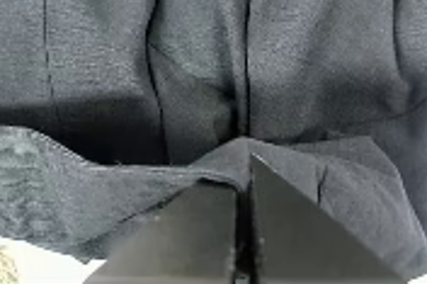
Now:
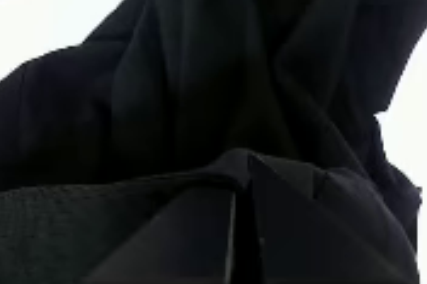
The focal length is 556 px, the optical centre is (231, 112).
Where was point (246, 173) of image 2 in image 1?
on the gripper
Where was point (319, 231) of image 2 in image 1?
on the gripper
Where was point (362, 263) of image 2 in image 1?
on the gripper
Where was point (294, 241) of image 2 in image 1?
on the gripper
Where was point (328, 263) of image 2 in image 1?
on the gripper
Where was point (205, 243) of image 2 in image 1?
on the gripper
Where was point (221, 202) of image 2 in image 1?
on the gripper
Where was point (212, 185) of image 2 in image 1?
on the gripper
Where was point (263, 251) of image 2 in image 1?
on the gripper
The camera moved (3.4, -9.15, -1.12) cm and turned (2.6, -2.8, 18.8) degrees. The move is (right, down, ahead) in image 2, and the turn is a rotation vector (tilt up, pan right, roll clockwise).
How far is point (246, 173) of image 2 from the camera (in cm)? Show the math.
Same point in image 1: it moves with the camera, so can't triangulate
Estimated depth ≈ 15.0 cm
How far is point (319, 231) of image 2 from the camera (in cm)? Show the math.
Same point in image 1: it moves with the camera, so can't triangulate
Estimated depth ≈ 11.5 cm
